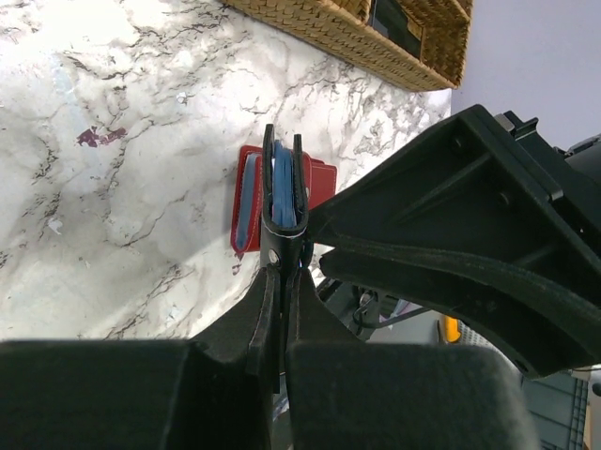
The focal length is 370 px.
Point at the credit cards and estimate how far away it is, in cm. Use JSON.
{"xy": [284, 192], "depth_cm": 13.4}
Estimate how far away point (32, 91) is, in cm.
16.3
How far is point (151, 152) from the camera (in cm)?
21.4
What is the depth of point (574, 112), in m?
0.564
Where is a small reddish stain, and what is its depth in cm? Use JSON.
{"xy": [95, 138], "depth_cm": 18.8}
